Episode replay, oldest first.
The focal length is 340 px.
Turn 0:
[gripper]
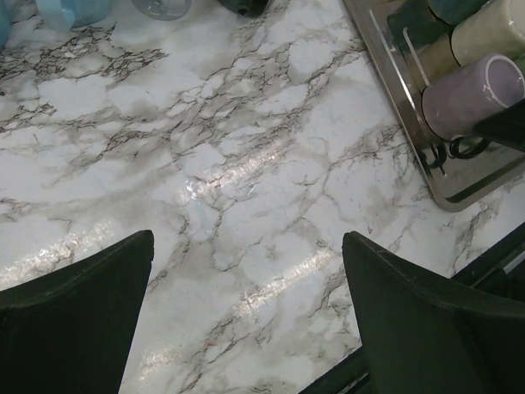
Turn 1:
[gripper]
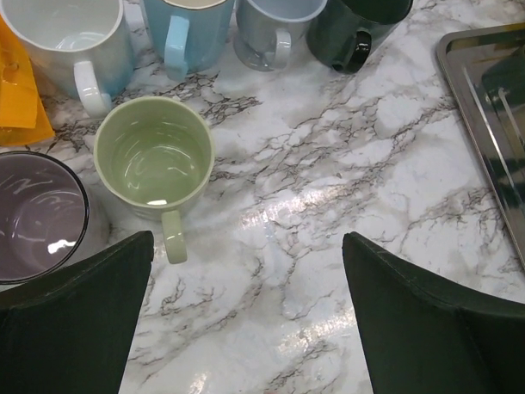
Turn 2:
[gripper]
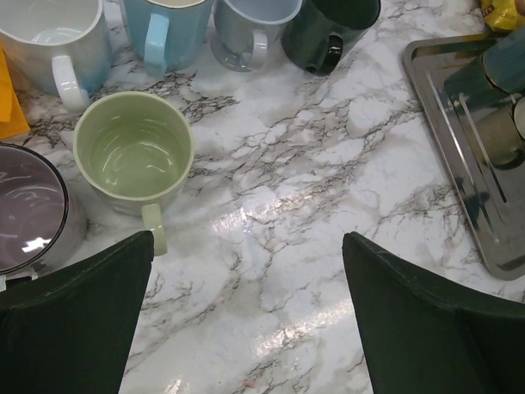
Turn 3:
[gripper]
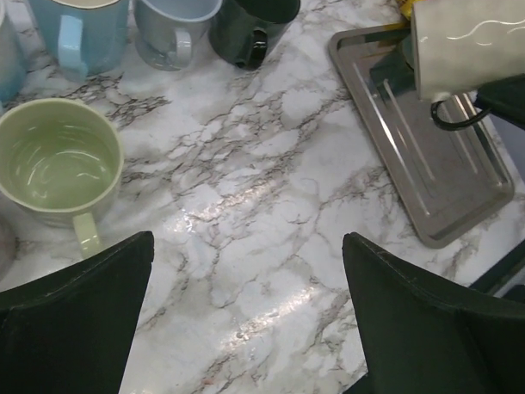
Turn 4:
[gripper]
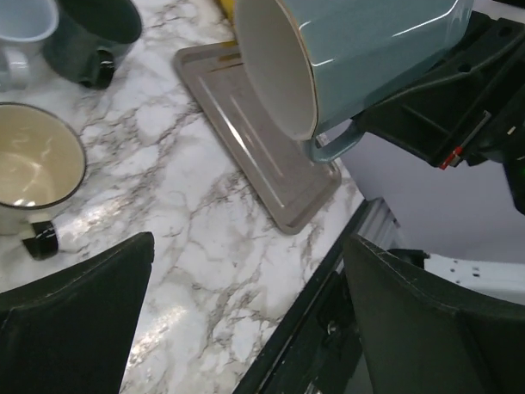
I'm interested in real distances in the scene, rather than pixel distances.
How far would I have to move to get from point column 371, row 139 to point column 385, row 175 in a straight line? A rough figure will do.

93 millimeters.

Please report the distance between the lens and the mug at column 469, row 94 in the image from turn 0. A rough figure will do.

407 millimeters.

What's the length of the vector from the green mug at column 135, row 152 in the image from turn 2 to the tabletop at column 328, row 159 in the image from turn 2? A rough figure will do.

216 millimeters.

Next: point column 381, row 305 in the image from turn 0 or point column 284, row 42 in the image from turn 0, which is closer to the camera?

Point column 381, row 305 in the image from turn 0.

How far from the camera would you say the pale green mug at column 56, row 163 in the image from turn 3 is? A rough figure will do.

315 millimeters.

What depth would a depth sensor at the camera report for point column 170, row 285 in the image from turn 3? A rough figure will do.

330 millimeters.

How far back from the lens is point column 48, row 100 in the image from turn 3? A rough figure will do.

244 millimeters.

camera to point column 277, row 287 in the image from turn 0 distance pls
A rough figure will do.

354 millimeters.

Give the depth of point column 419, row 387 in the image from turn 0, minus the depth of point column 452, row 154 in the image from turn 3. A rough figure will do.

-465 millimeters.

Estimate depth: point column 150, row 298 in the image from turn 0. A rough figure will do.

309 millimeters.

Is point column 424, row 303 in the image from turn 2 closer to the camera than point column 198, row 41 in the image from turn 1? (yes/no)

Yes.

